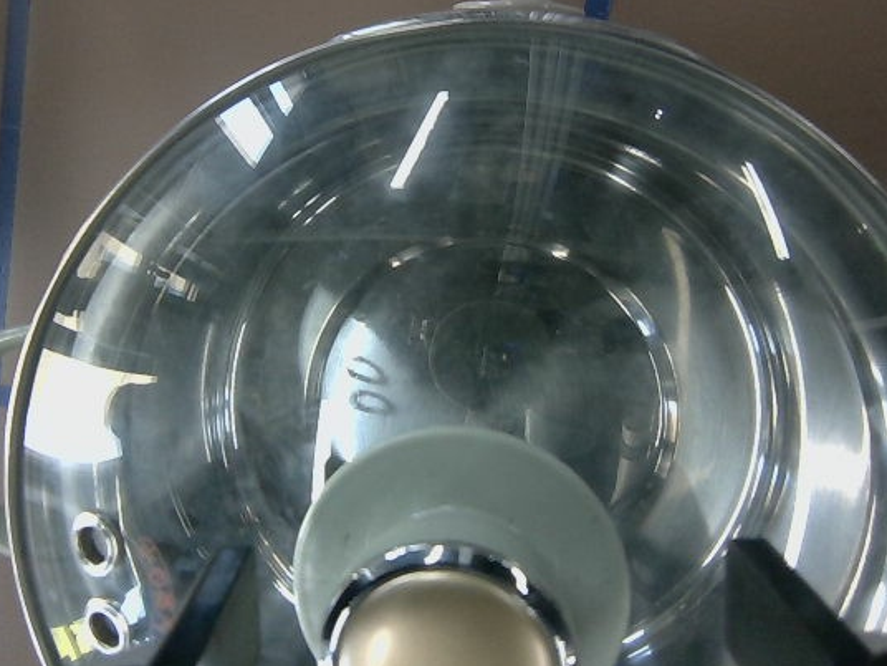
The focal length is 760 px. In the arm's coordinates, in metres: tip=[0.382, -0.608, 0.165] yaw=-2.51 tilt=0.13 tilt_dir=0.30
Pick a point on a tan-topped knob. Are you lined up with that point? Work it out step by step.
Tan-topped knob: pixel (441, 620)
Where the gripper would land: (485, 559)
Gap right in the image ≈ -0.005 m
Gap up in the image ≈ 0.003 m
Image right, in the arm's axes = (cos(yaw), sin(yaw)) = (cos(-2.51), sin(-2.51)) = (-0.807, -0.590)
Image up, in the arm's axes = (-sin(yaw), cos(yaw)) = (0.590, -0.807)
Move = gap right × image right + gap up × image up = -0.005 × (-0.807, -0.590) + 0.003 × (0.590, -0.807) = (0.006, 0.001) m
Target = tip + move = (0.382, -0.608) + (0.006, 0.001) = (0.388, -0.607) m
Length of the move = √(0.006² + 0.001²) = 0.006 m
Lined up (within 0.02 m)? 0.006 < 0.02, so yes
